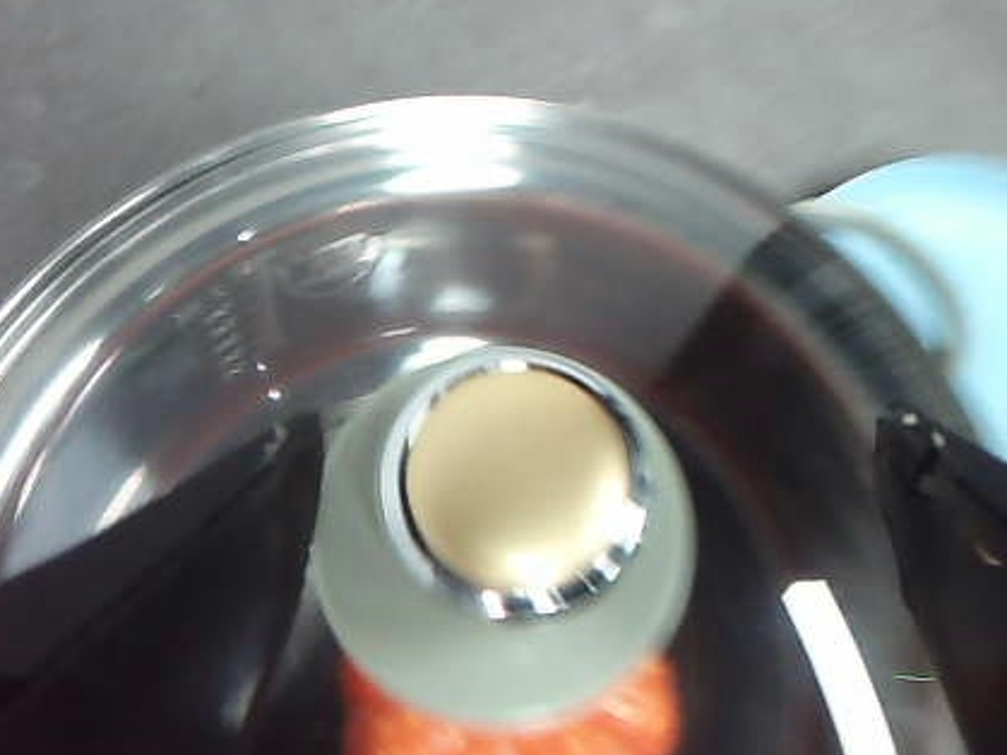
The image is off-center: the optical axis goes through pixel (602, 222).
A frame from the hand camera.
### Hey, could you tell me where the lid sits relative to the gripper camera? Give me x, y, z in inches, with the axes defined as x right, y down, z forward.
(-3.2, 1.0, 10.6)

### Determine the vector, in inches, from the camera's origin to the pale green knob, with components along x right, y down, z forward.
(-0.6, 2.0, 7.1)

